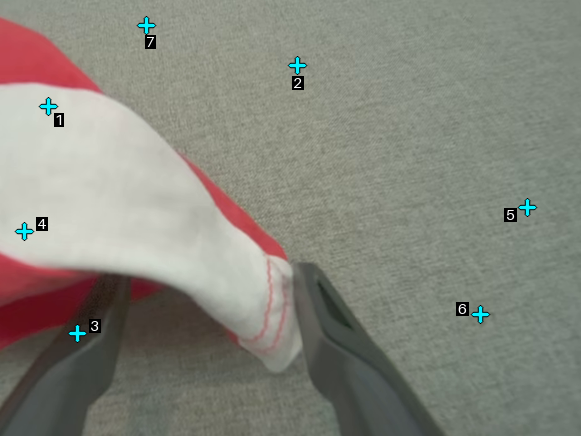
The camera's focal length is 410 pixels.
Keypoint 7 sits 21.6 centimetres from the camera.
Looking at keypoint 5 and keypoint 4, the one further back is keypoint 5.
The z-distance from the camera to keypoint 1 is 7.6 centimetres.
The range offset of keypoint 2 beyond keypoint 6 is 6.6 centimetres.
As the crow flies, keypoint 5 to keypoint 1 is 14.1 centimetres.
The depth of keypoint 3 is 7.4 centimetres.
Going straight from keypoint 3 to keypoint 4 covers 2.3 centimetres.
